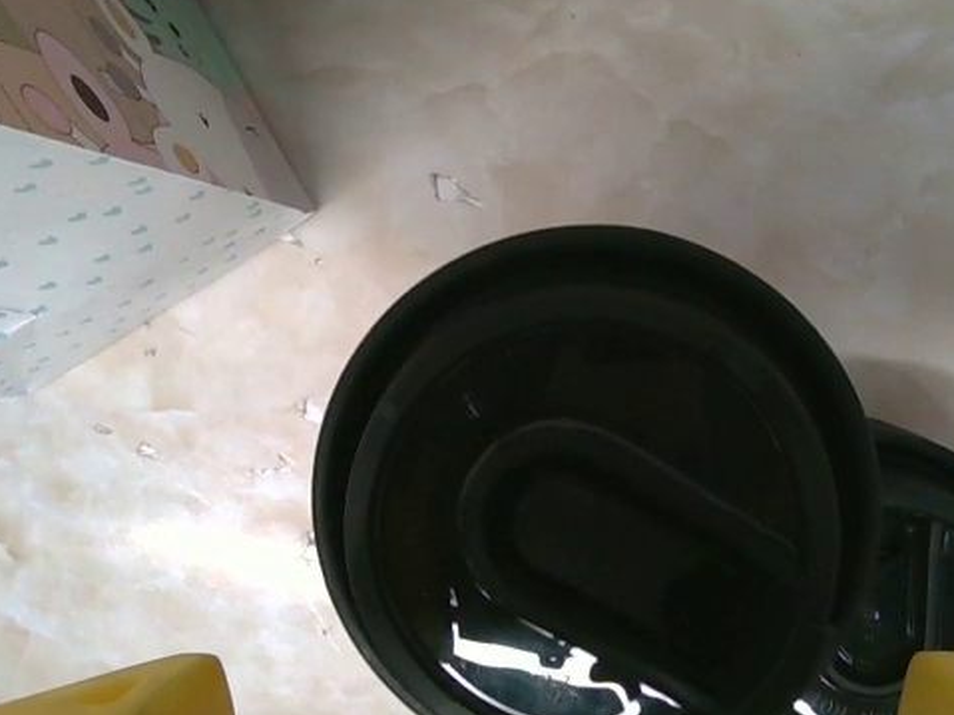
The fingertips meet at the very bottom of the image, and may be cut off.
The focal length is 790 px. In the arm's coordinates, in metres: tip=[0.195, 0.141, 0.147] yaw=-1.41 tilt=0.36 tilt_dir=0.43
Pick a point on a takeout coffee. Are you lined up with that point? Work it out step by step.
Takeout coffee: pixel (590, 526)
Going straight down, the gripper lands at: (581, 618)
Gap right in the picture ≈ 0.001 m
Gap up in the picture ≈ 0.013 m
Picture right, in the arm's axes = (cos(yaw), sin(yaw)) = (cos(-1.41), sin(-1.41)) = (0.160, -0.987)
Picture up, in the arm's axes = (-sin(yaw), cos(yaw)) = (0.987, 0.160)
Move = gap right × picture right + gap up × picture up = 0.001 × (0.160, -0.987) + 0.013 × (0.987, 0.160) = (0.013, 0.001) m
Target = tip + move = (0.195, 0.141) + (0.013, 0.001) = (0.208, 0.142) m
Distance to move = √(0.013² + 0.001²) = 0.013 m
Lined up (within 0.02 m)? 0.013 < 0.02, so yes
